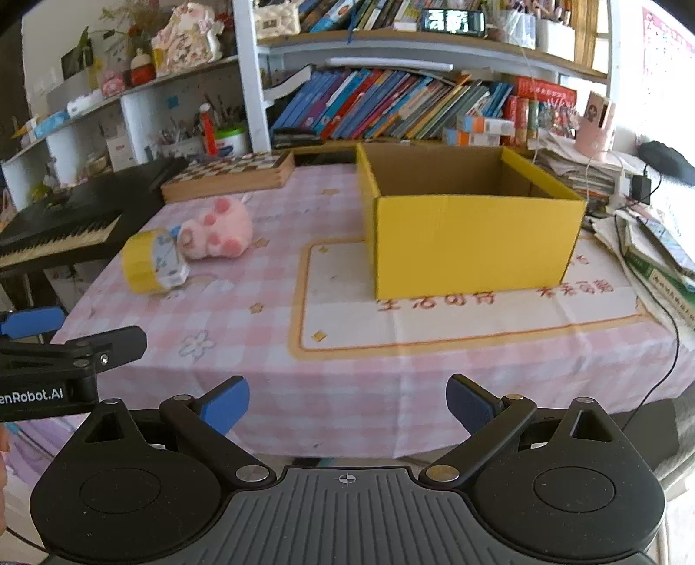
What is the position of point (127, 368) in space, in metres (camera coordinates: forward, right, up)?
(0.291, -0.244, -0.075)

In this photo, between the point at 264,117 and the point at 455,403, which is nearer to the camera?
the point at 455,403

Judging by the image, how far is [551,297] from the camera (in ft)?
1.106

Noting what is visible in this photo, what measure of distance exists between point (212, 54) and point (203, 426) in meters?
0.802

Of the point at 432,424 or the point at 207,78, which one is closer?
the point at 432,424

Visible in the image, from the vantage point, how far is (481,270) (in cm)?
32.8

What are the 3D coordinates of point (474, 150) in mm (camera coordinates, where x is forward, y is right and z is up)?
(437, 193, 232)

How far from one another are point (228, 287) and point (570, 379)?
0.416 meters

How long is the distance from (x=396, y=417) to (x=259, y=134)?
686mm

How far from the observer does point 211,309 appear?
35.2 cm

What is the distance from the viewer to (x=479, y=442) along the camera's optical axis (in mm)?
65

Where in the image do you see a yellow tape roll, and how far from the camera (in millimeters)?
(150,261), 326 millimeters

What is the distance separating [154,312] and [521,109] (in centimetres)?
95.8

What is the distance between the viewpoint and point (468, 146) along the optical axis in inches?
17.08

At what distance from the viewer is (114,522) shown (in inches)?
1.34

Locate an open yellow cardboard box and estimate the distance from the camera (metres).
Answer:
(469, 226), 0.290 metres

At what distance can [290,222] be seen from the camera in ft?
1.652

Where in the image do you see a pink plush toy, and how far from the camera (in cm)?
(217, 230), 39.6 cm

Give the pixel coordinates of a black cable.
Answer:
[677, 347]

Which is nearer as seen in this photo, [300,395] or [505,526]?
[505,526]

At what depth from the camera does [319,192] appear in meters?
0.594
